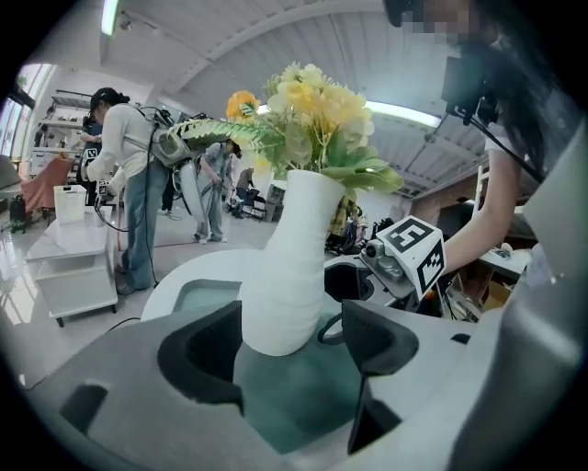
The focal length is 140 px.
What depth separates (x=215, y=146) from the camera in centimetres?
144.1

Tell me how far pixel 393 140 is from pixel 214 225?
388.5 cm

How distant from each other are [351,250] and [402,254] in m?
2.361

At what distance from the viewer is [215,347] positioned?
5.6cm

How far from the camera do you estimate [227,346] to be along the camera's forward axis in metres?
0.065

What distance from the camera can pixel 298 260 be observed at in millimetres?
116

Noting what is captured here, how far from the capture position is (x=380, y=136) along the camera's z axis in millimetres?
2387

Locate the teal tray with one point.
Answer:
(294, 396)

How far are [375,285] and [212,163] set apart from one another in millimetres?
2014

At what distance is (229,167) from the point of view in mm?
1796

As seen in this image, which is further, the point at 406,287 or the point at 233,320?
the point at 406,287

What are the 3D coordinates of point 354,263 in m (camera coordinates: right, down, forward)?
(0.093, 0.045, 0.203)

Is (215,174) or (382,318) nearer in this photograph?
(382,318)

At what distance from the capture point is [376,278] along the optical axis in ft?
0.514

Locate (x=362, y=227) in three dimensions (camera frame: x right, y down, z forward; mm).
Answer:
(1422, -139, 2717)

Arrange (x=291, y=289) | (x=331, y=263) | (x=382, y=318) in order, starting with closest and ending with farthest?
(x=382, y=318) < (x=291, y=289) < (x=331, y=263)

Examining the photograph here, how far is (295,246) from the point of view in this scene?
0.383 ft

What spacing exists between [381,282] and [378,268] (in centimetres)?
2.3
